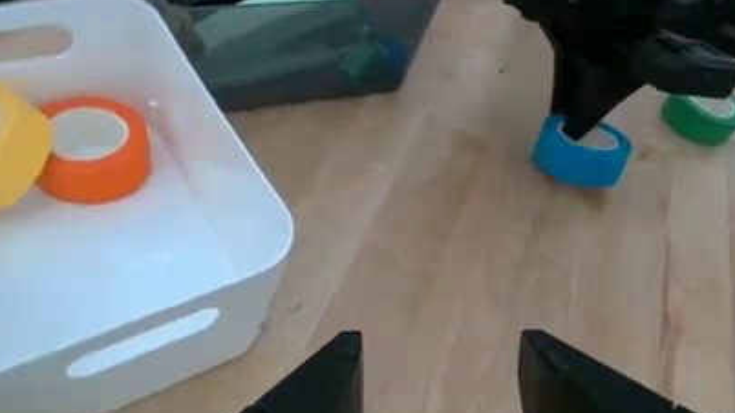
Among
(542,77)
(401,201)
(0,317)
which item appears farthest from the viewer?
(542,77)

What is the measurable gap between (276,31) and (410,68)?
4.46 inches

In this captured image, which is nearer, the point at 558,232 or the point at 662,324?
the point at 662,324

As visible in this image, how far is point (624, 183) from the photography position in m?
0.43

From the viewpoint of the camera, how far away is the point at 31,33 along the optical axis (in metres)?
0.33

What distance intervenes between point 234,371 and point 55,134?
0.16 metres

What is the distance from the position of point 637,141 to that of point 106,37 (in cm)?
38.8

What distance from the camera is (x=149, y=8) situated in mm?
322

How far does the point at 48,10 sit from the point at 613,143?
34.6 centimetres

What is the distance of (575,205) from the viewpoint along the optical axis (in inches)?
16.08

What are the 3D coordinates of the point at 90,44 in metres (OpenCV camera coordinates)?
(-0.151, -0.088, 0.333)

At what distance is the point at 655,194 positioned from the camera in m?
0.43

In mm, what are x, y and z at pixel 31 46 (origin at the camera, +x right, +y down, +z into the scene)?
(-181, -86, 328)

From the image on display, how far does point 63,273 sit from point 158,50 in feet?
0.41

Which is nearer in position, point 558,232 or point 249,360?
point 249,360

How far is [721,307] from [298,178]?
0.28 m

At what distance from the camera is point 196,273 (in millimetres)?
315

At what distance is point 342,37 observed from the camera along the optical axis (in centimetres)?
39.8

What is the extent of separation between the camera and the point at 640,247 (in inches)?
15.46

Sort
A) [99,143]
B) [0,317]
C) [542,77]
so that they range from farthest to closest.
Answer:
[542,77] → [99,143] → [0,317]

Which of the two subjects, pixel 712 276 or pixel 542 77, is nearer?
pixel 712 276

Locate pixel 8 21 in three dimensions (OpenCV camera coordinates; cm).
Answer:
(-17.9, -9.2, 30.5)

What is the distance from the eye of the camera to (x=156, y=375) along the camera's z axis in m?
0.25
